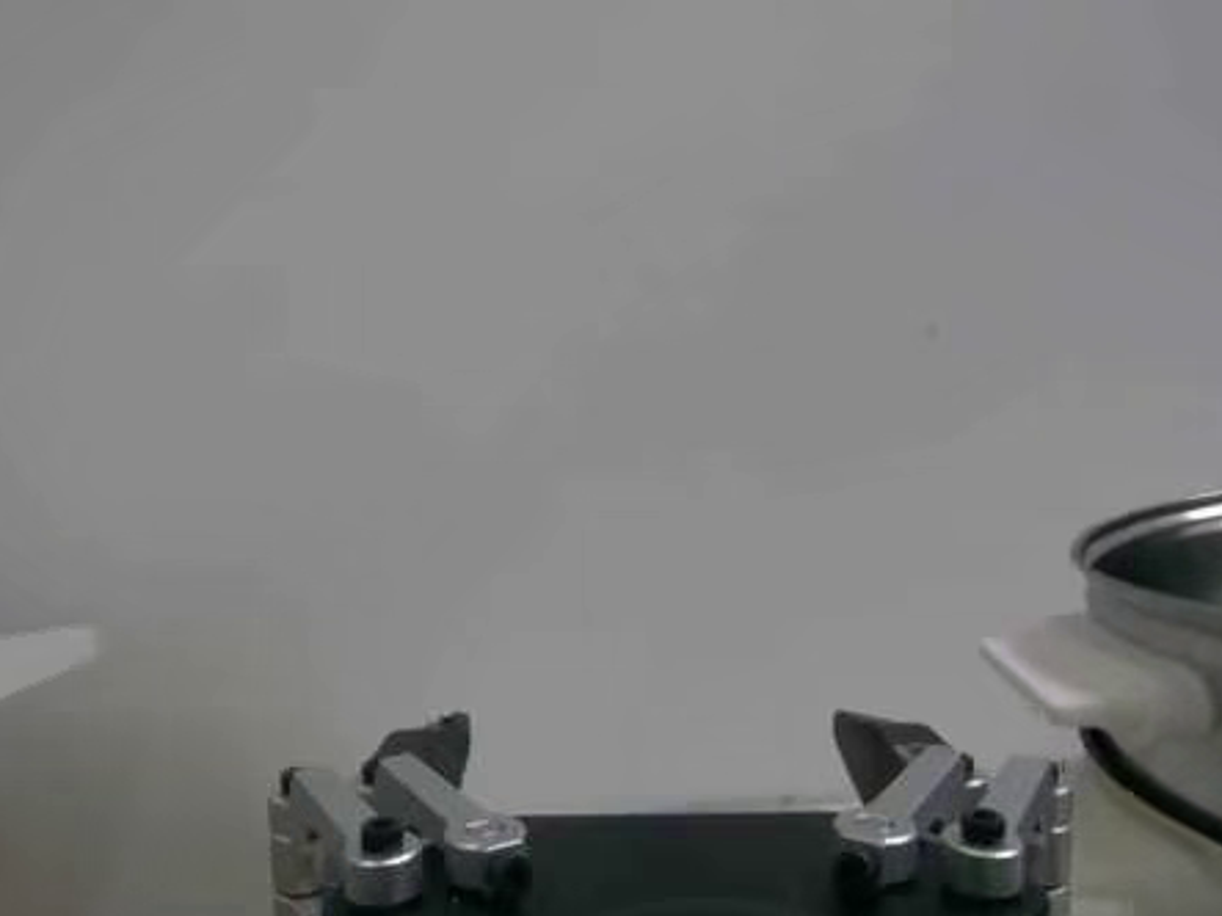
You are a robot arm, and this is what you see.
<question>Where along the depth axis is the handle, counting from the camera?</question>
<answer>28.6 centimeters.</answer>
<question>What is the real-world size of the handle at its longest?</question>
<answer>7.5 centimeters.</answer>
